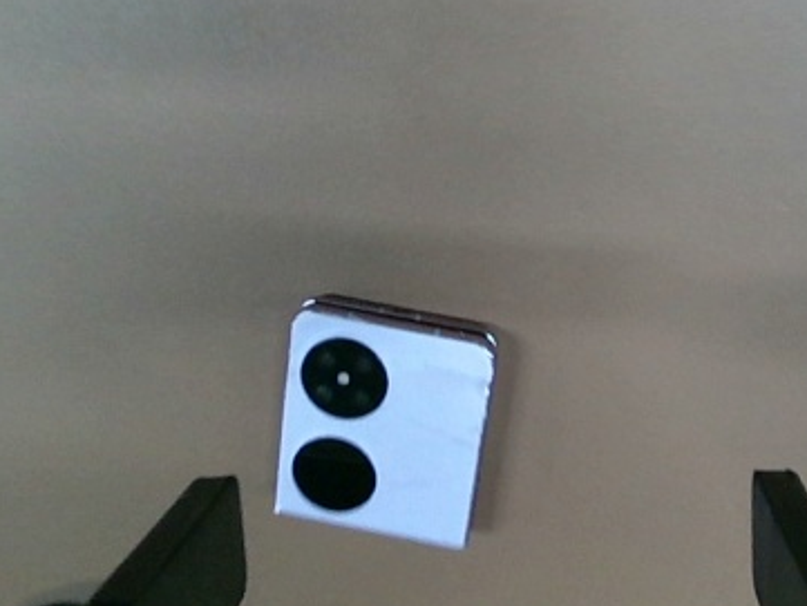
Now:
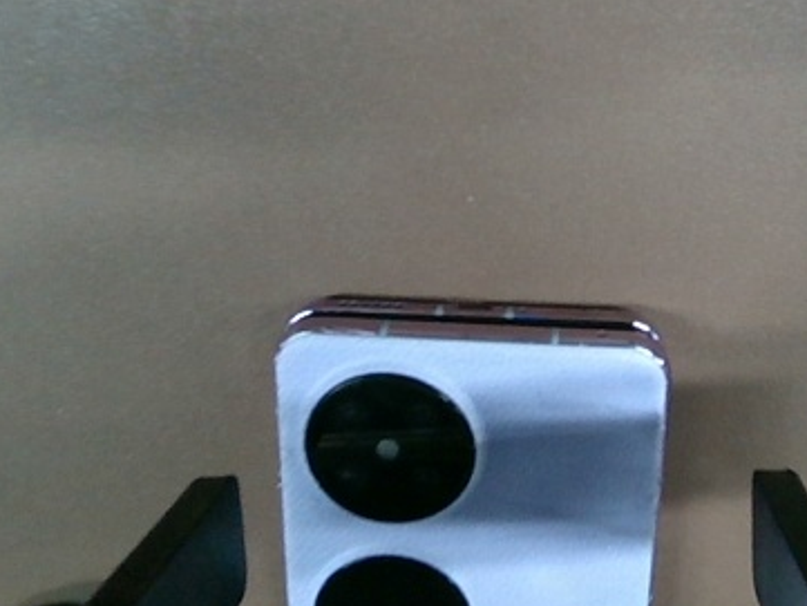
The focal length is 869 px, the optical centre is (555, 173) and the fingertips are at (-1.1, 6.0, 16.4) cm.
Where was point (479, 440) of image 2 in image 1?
[390, 382]
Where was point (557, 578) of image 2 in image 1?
[424, 464]
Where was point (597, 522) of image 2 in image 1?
[447, 435]
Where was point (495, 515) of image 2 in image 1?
[394, 424]
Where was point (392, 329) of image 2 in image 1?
[354, 315]
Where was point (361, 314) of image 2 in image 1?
[339, 305]
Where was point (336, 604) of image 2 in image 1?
[304, 461]
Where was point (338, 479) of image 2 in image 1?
[316, 391]
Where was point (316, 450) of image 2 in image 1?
[306, 373]
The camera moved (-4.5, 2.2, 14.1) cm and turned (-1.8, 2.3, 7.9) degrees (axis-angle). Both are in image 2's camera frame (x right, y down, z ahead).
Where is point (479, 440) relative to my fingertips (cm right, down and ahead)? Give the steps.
In image 1: (390, 382)
Lens distortion: small
Corrected for the turn = (390, 382) rotated by (1.8, -2.3, -7.9) degrees = (384, 378)
Parallax in x = 384 - 479 = -95 px
Pixels from centre = 384 - 555 = -171 px
Depth = (focal length * move right - pixels from centre * move ahead) / parallax = (869 * (-4.5) - (-171) * 14.1) / (-95) = (-3910.5 - (-2411.1)) / (-95) = -1499.4 / (-95) = 15.8 cm
Right of the camera = (x - centre x) * depth / focal length = (479 - 555) * 15.8 / 869 = -1.4 cm
Down from the camera = (y - centre y) * depth / focal length = (440 - 173) * 15.8 / 869 = 4.9 cm
Offset = (right, down, depth) - fingertips = (-1.4, 4.9, 15.8) - (-1.1, 6.0, 16.4) = (-0.3, -1.1, -0.6) cm
If I closed now, would that point be between the fingertips? maybe
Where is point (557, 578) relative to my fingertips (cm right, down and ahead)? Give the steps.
In image 1: (424, 464)
Lens distortion: small
Corrected for the turn = (424, 464) rotated by (1.8, -2.3, -7.9) degrees = (429, 453)
Parallax in x = 429 - 557 = -128 px
Pixels from centre = 429 - 555 = -126 px
Depth = (focal length * move right - pixels from centre * move ahead) / parallax = (869 * (-4.5) - (-126) * 14.1) / (-128) = (-3910.5 - (-1776.6)) / (-128) = -2133.9 / (-128) = 16.7 cm
Right of the camera = (x - centre x) * depth / focal length = (557 - 555) * 16.7 / 869 = 0.0 cm
Down from the camera = (y - centre y) * depth / focal length = (578 - 173) * 16.7 / 869 = 7.8 cm
Offset = (right, down, depth) - fingertips = (0.0, 7.8, 16.7) - (-1.1, 6.0, 16.4) = (1.1, 1.8, 0.3) cm
If I closed now, would that point be between the fingertips? no
